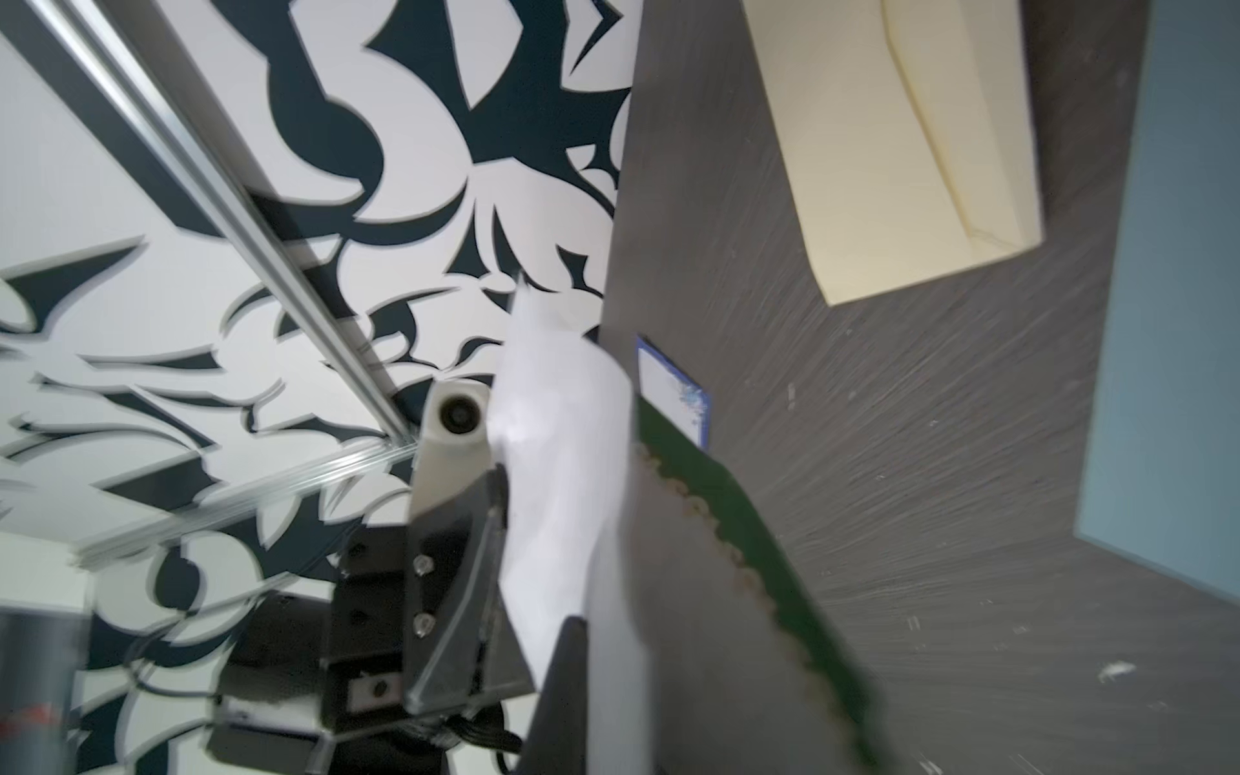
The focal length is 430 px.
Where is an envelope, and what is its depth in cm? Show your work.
Location: (898, 90)
Opposite edges: (782, 154), (1027, 92)
Size in the image = sqrt((1027 - 782)^2 + (154 - 92)^2) = 253 px
True size: about 12.6 cm
Depth = focal length * true size / size in the image = 430 * 12.6 / 253 = 21.4 cm
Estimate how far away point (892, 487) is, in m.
0.291
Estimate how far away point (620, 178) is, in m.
0.534
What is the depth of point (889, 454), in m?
0.284
